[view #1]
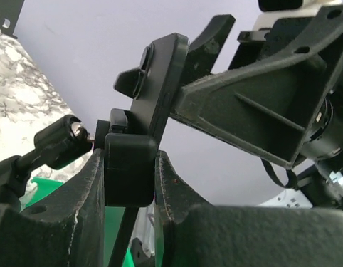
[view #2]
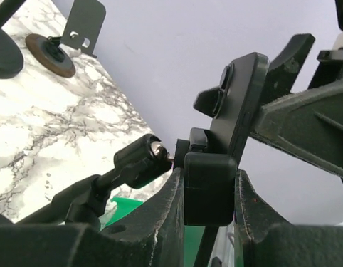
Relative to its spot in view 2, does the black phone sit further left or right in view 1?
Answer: left
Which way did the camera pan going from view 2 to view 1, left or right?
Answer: right
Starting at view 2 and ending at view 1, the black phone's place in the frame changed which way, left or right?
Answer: left
